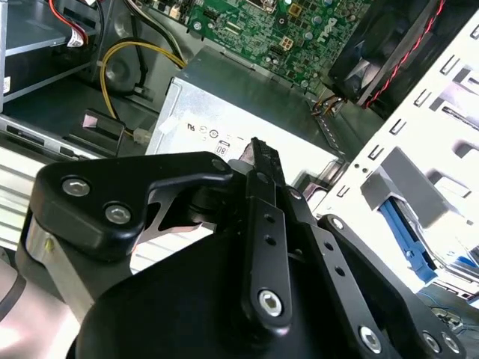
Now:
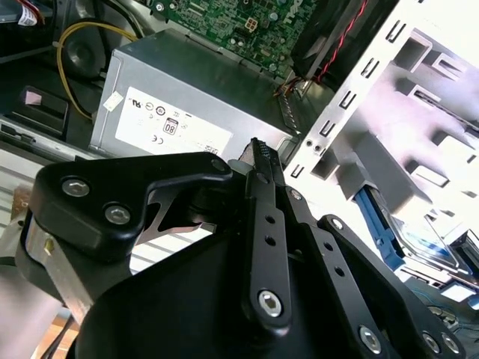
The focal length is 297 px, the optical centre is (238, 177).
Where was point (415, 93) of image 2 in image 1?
[443, 109]
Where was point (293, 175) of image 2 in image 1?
[338, 195]
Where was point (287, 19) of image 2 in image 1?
[320, 38]
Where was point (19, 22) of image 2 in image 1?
[68, 44]
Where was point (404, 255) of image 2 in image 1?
[436, 267]
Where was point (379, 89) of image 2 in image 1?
hidden
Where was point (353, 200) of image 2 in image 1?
[378, 210]
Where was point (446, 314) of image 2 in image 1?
[451, 315]
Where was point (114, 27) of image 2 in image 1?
[153, 45]
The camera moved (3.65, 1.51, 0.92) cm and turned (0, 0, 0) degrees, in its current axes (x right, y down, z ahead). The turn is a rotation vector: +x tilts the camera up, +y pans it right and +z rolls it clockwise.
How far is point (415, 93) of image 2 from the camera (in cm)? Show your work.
In image 1: (443, 109)
Lens distortion: small
Without the rotation = (443, 109) rotated by (0, 0, 0) degrees = (443, 109)
Shift in x = 443 - 415 = 28 px
Pixels from centre = 443 - 238 = 205 px
Depth = (focal length × move right - pixels from centre × move ahead) / shift = (297 × 3.65 - 205 × 0.92) / 28 = (1084.05 - 188.6) / 28 = 895.45 / 28 = 32.0 cm
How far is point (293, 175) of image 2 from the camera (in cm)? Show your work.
In image 1: (338, 195)
Lens distortion: small
Without the rotation = (338, 195) rotated by (0, 0, 0) degrees = (338, 195)
Shift in x = 338 - 293 = 45 px
Pixels from centre = 338 - 238 = 100 px
Depth = (focal length × move right - pixels from centre × move ahead) / shift = (297 × 3.65 - 100 × 0.92) / 45 = (1084.05 - 92) / 45 = 992.05 / 45 = 22.0 cm
